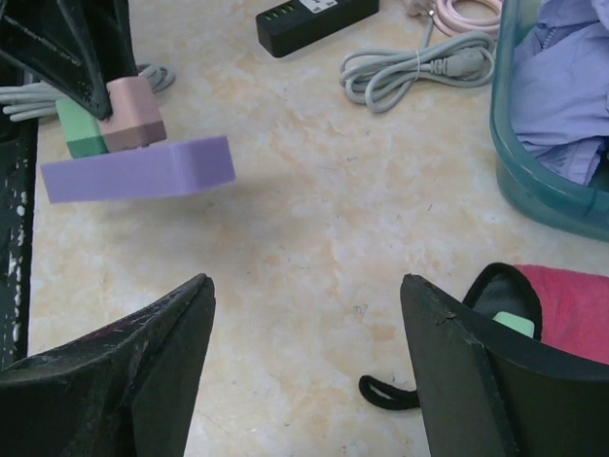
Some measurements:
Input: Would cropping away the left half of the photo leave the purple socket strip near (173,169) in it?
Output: no
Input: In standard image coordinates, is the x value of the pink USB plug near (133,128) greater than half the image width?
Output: no
